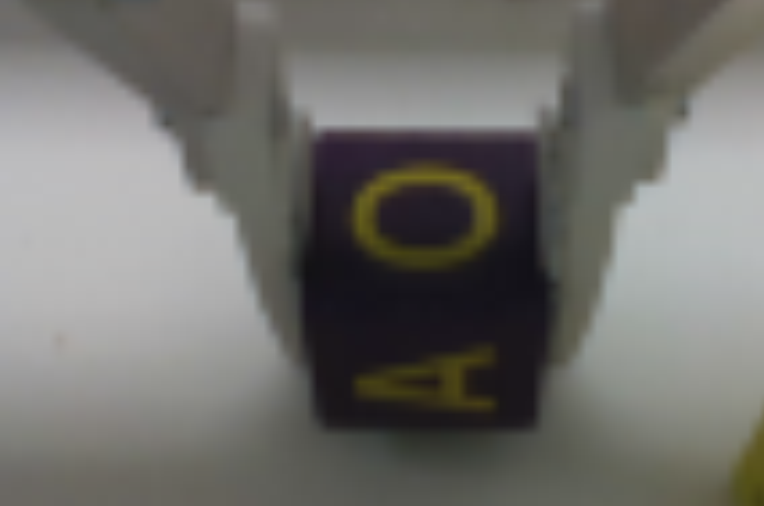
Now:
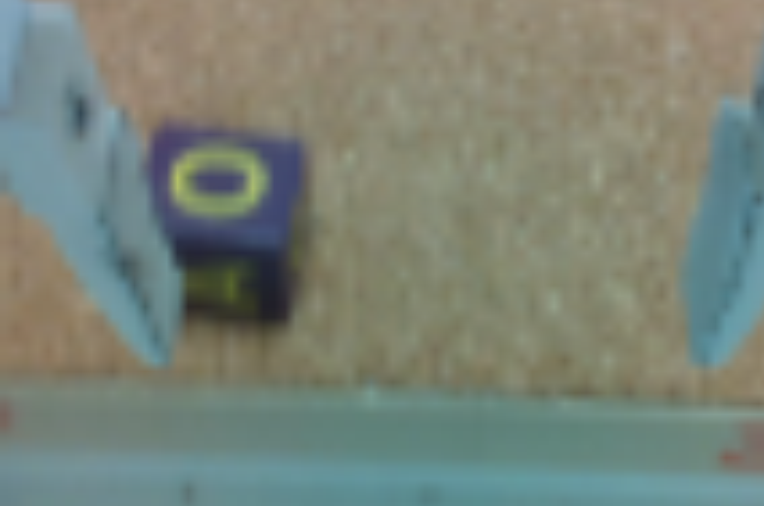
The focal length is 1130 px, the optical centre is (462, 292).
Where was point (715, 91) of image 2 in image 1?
out of view
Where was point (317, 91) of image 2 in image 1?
out of view
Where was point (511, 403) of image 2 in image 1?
out of view
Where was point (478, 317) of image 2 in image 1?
out of view
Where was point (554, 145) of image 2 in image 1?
out of view
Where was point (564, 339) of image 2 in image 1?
out of view
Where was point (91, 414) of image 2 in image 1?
out of view
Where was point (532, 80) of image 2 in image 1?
out of view
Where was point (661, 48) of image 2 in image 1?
out of view
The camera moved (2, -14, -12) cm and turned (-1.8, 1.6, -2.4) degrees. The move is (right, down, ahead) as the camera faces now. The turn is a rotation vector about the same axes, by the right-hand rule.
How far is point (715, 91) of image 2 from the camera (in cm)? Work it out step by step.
Same point in image 1: out of view, so can't triangulate
Depth by eye ≈ 34.6 cm
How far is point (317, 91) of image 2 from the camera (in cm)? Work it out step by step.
Same point in image 1: out of view, so can't triangulate
Depth by eye ≈ 33.3 cm
